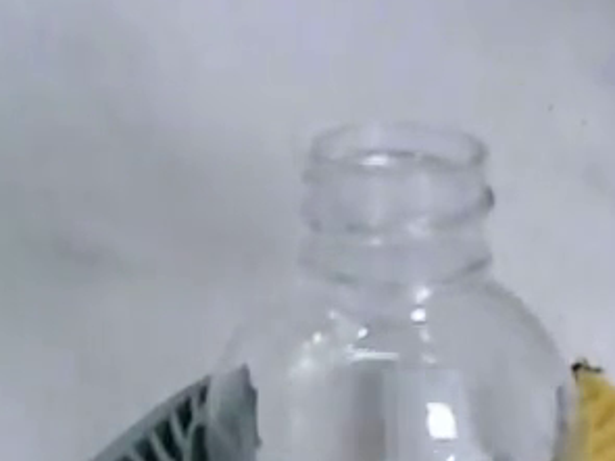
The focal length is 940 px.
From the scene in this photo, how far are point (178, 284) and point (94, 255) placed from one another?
0.020 metres

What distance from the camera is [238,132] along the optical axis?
201 mm

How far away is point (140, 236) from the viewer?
0.206 meters

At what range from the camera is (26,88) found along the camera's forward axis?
208 mm

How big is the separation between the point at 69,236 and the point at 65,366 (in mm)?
29

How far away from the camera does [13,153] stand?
210 mm

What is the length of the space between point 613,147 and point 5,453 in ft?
0.486

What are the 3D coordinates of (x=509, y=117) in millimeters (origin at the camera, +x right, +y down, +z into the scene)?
(41, -23, 191)

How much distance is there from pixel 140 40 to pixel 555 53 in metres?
0.087

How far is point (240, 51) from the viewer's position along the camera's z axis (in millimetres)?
200

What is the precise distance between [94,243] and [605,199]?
109 mm

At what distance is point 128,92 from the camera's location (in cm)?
20.5

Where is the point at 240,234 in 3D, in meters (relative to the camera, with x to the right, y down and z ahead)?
(-0.014, 0.001, 0.202)

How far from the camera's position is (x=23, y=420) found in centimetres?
21.3

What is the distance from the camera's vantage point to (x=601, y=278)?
7.46 inches

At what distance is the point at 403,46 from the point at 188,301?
7.1 cm

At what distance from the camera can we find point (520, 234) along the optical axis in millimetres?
192

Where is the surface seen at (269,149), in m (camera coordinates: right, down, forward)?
(-0.008, -0.017, 0.200)
